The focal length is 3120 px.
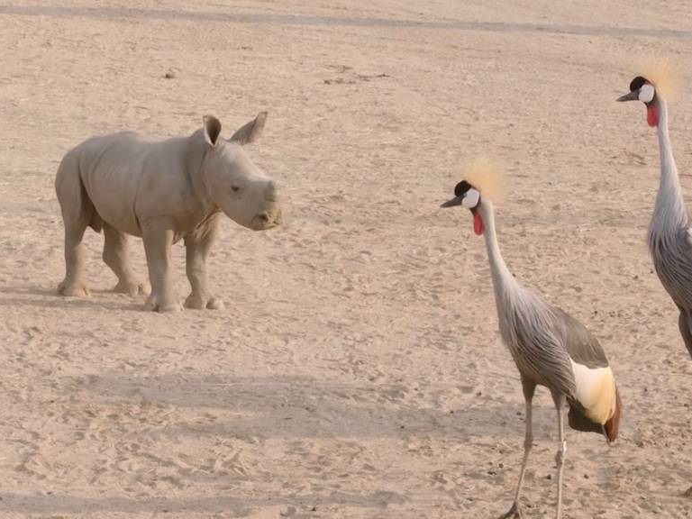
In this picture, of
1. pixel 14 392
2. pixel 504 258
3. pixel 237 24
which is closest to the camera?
pixel 14 392

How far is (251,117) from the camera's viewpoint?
2593 cm

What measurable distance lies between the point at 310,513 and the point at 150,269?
463cm

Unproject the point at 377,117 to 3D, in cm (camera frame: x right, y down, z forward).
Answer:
(27, -120, 2635)

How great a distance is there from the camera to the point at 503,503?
42.0ft

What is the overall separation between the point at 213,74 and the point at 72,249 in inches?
454

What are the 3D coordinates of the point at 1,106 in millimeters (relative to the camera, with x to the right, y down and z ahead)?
(-2869, -1272, 25958)

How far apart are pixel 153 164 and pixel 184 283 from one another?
1.49 metres

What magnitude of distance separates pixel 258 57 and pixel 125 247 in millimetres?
12531

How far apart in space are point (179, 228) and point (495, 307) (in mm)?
1922

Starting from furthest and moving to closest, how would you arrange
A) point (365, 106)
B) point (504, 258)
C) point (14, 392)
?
point (365, 106)
point (504, 258)
point (14, 392)

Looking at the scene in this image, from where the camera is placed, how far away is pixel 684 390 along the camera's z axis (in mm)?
15368

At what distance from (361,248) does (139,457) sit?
6.25 metres

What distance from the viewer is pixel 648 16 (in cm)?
3566

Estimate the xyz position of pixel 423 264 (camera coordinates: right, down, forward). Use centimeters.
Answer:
(47, 3, 1902)

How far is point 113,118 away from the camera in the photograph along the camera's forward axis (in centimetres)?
2537

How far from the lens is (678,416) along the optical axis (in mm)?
14750

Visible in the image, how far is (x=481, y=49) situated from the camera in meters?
32.1

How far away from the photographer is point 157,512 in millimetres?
12447

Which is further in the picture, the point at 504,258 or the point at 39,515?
the point at 504,258

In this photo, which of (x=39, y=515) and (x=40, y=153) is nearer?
(x=39, y=515)

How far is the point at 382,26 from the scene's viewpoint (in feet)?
111

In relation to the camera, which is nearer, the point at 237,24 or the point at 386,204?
the point at 386,204
